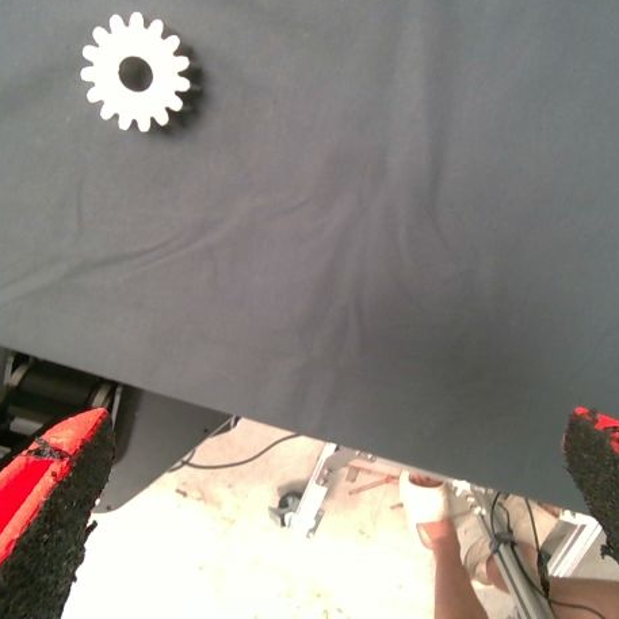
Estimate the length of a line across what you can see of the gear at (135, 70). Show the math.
Physical span ~ 5.3 cm
Endpoints: (109, 118), (163, 23)
Apparent span = sqrt((163 - 109)**2 + (118 - 23)**2) = 109 px
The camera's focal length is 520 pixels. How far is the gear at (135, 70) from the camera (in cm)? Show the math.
Distance = focal length * physical span / apparent span = 520 * 5.3 / 109 = 25.3 cm
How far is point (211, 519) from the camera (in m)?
1.456
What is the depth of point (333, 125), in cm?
28.1
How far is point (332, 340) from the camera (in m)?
0.314
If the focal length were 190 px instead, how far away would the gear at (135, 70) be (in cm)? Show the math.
Distance = focal length * physical span / apparent span = 190 * 5.3 / 109 = 9.2 cm
